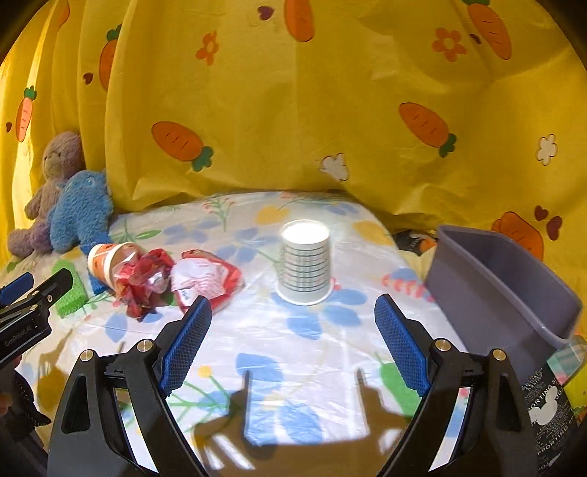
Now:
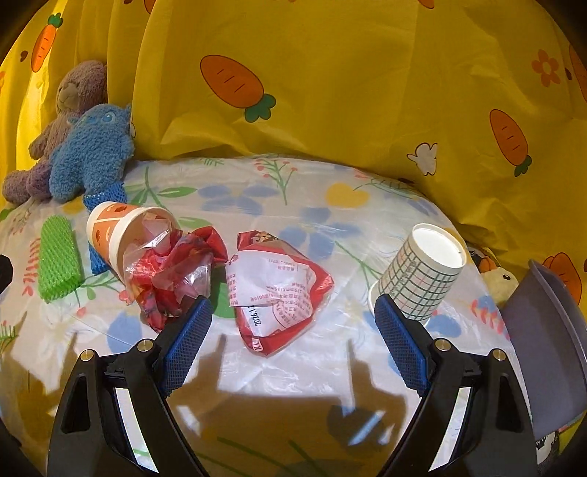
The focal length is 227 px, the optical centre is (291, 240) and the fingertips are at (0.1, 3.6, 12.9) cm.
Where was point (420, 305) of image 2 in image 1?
[300, 278]
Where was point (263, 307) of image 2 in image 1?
[189, 288]
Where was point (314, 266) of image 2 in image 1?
[225, 264]
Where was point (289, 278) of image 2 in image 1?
[205, 271]
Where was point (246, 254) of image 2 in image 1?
[181, 261]
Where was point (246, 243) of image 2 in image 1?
[183, 256]
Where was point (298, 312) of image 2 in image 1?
[210, 289]
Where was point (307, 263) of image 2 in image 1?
[220, 262]
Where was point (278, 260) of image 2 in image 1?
[199, 262]
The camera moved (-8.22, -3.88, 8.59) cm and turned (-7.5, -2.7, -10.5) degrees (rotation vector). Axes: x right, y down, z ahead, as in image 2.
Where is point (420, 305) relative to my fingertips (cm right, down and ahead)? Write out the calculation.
In image 1: (300, 278)
Lens distortion: too large to triangulate
Depth by eye ≈ 14.9 cm
Right of the camera ≈ 9.9 cm
Down from the camera ≈ 5.0 cm
Offset = (right, down, depth) - fingertips = (9.9, 5.0, 14.9) - (0.1, 3.6, 12.9) = (9.8, 1.4, 2.0) cm
Between the fingers? no
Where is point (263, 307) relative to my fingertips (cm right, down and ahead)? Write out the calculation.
In image 1: (189, 288)
Lens distortion: small
Without the rotation = (189, 288) rotated by (7.5, 2.7, 10.5) degrees = (199, 239)
Parallax in y = 239 - 307 = -68 px
Pixels from centre = 239 - 240 = -1 px
Depth = (focal length · move down - pixels from centre · move ahead) / parallax = (227 · (-3.88) - (-1) · 8.59) / (-68) = (-880.76 - (-8.59)) / (-68) = -872.17 / (-68) = 12.8 cm
Right of the camera ≈ -1.7 cm
Down from the camera ≈ 3.9 cm
Offset = (right, down, depth) - fingertips = (-1.7, 3.9, 12.8) - (0.1, 3.6, 12.9) = (-1.8, 0.3, -0.1) cm
Between the fingers? yes
